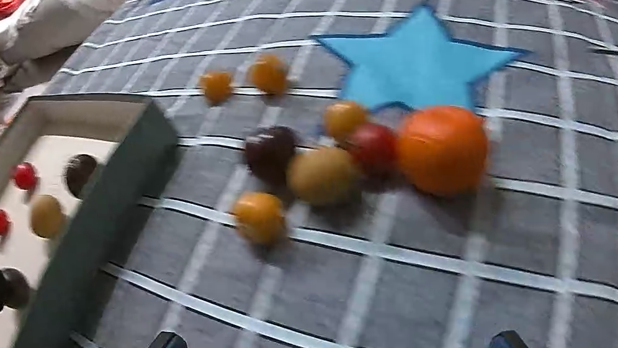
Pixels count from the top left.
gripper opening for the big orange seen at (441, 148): 37 mm
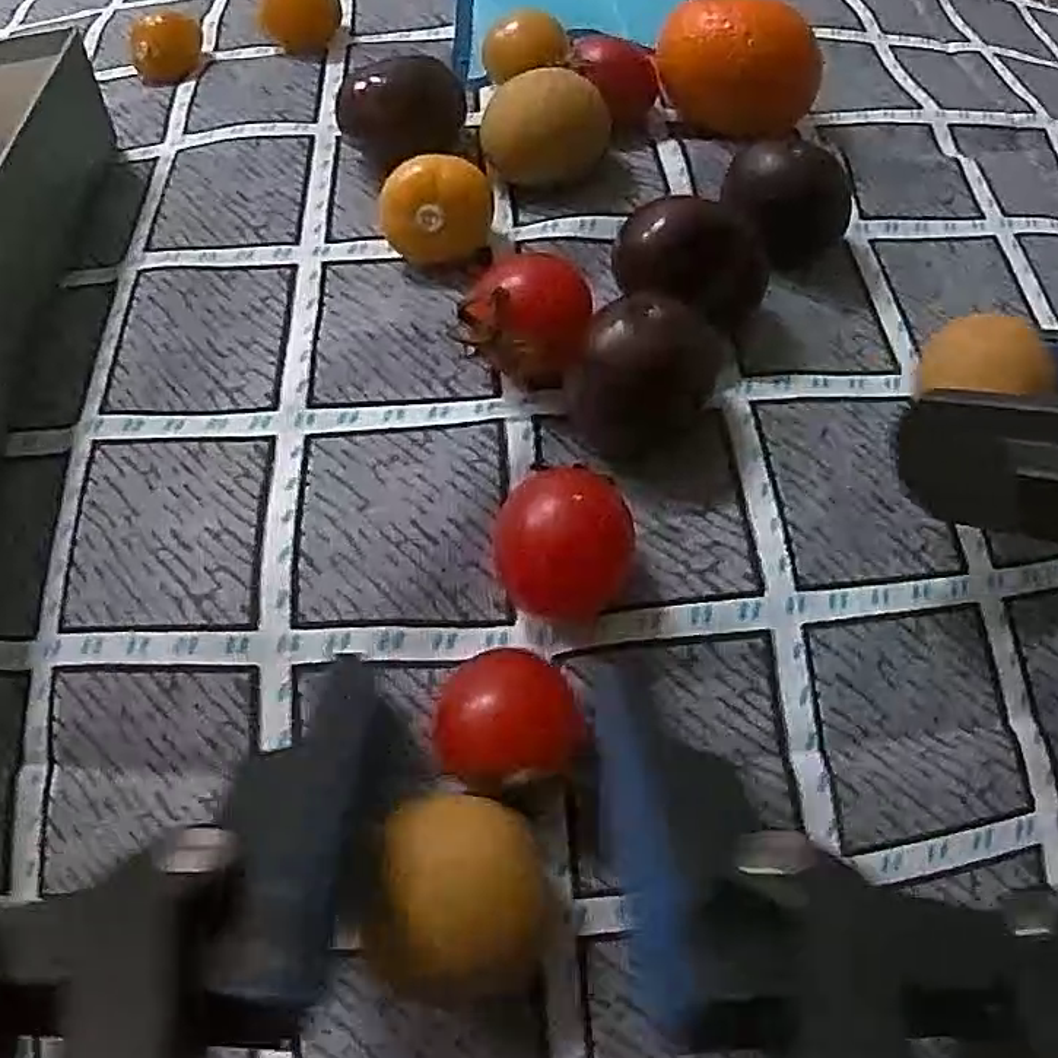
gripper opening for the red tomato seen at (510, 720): 20 mm
